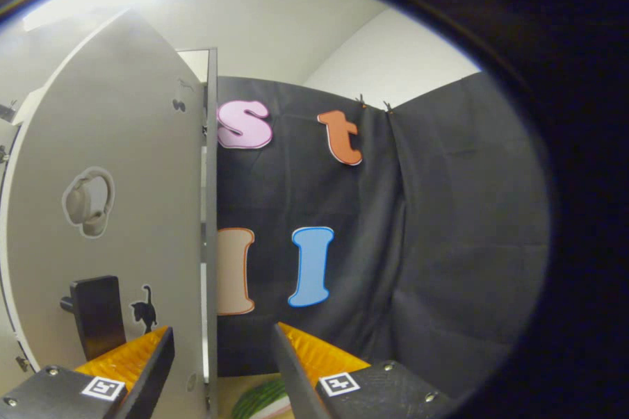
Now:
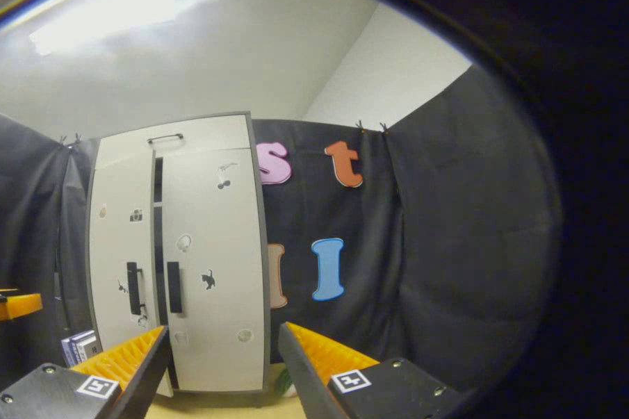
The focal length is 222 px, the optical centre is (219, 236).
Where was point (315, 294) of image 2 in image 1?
[292, 299]
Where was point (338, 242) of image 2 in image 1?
[326, 232]
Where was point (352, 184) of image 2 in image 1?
[348, 161]
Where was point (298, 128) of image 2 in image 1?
[286, 89]
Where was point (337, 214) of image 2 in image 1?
[328, 197]
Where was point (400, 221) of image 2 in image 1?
[402, 214]
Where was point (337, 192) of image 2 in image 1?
[329, 169]
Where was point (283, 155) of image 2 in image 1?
[263, 117]
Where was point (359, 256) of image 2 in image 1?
[351, 253]
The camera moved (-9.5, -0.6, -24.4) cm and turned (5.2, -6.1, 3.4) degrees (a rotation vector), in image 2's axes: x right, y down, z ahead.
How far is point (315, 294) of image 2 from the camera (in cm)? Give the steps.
In image 1: (292, 299)
Lens distortion: too large to triangulate
Depth by eye ~ 90.6 cm
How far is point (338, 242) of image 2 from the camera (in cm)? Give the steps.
In image 1: (326, 232)
Lens distortion: too large to triangulate
Depth by eye ~ 91.2 cm
